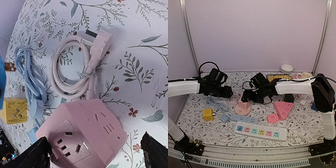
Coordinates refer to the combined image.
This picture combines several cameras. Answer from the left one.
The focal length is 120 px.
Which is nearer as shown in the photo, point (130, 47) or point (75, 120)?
point (75, 120)

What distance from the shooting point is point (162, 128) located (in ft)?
0.38

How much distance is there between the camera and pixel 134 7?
0.14 metres

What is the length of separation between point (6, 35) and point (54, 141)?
55.2cm

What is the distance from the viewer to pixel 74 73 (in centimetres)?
19.7

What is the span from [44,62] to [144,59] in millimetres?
196

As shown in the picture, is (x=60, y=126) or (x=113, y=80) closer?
(x=60, y=126)

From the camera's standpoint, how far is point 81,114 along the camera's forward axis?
94mm

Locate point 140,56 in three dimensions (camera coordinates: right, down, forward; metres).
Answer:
(0.072, -0.036, 0.137)

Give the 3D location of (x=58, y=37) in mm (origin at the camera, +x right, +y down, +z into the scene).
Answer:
(-52, -93, 226)

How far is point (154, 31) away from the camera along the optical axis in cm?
12.6

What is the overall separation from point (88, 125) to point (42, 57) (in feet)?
0.69

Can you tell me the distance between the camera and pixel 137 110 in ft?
0.45

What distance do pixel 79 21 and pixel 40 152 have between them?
20.8 cm

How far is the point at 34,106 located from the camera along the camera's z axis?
20.1 centimetres

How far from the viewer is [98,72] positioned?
171 millimetres

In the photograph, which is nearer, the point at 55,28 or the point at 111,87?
the point at 111,87
